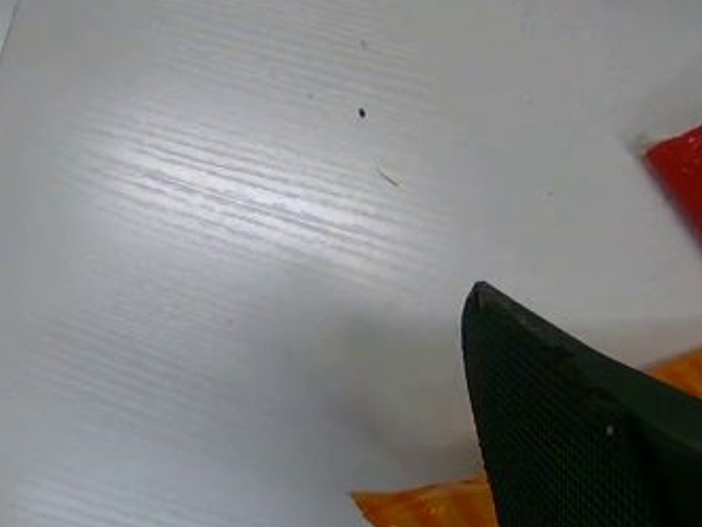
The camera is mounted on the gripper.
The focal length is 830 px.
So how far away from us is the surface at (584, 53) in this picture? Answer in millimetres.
348 millimetres.
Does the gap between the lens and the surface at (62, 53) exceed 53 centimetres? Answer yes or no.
no
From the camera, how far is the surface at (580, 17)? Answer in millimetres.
Its depth is about 348 millimetres.
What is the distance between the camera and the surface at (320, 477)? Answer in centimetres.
Somewhere near 34.1 centimetres.
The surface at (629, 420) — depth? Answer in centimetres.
Maybe 8.8 centimetres.
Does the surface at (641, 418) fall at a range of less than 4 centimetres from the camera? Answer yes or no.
no
